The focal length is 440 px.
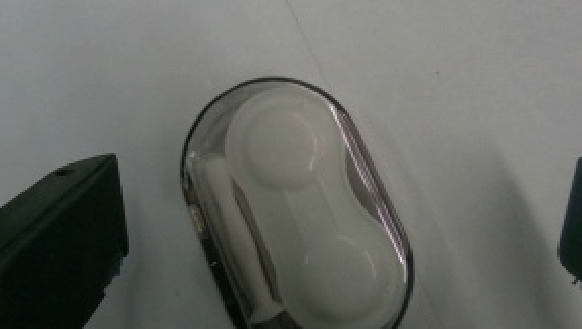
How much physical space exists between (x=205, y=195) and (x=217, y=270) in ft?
0.076

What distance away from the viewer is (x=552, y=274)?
10.7cm

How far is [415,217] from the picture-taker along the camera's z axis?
0.365 feet

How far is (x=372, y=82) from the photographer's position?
0.118m

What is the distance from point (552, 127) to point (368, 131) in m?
0.047

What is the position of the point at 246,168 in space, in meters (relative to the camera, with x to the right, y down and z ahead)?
(-0.010, 0.001, 0.100)

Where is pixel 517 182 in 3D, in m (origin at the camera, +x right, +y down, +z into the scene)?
(0.057, 0.005, 0.110)

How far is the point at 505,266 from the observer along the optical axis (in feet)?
0.353

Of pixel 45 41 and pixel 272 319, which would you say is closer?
pixel 272 319

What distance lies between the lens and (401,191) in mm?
113

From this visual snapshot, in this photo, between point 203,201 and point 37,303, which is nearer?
point 37,303

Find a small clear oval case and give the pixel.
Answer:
[297, 219]

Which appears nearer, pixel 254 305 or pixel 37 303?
pixel 37 303

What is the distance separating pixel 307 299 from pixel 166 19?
3.38 inches

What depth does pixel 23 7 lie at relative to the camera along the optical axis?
130mm

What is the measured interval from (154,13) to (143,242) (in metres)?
0.064

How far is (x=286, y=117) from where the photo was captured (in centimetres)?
9.9

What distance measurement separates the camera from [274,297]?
0.310 feet
